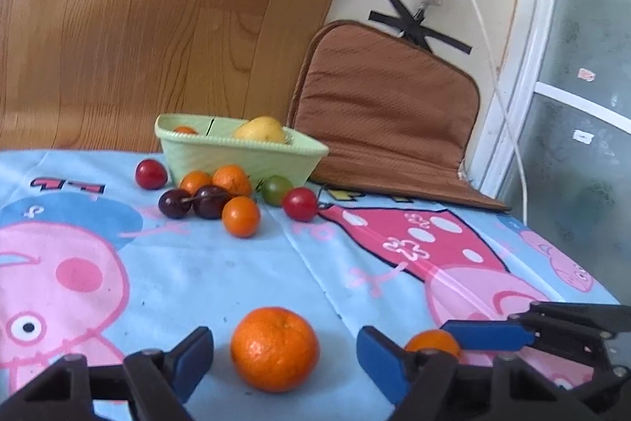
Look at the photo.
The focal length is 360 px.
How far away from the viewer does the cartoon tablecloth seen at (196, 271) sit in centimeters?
21.5
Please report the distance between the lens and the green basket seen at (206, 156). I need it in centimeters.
29.8
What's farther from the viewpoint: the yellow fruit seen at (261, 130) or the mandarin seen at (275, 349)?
yellow fruit
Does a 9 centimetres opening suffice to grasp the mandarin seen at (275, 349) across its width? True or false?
true
